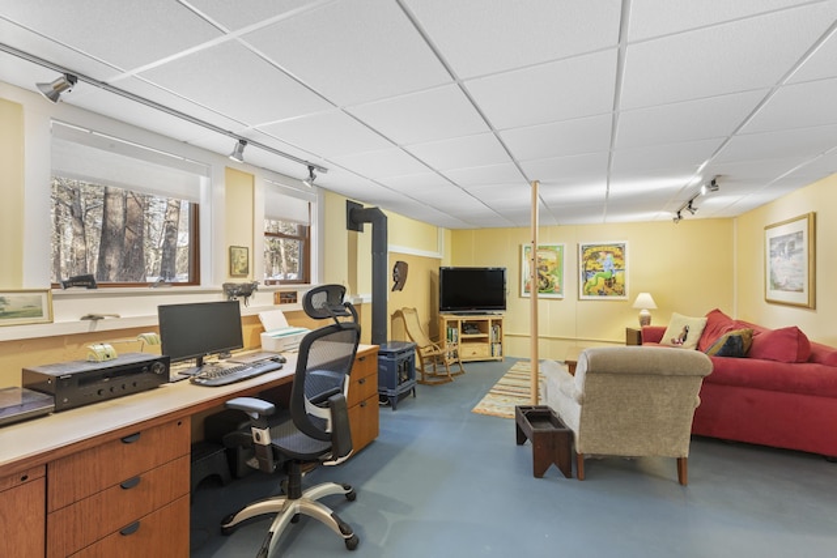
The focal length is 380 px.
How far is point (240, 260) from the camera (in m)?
3.109
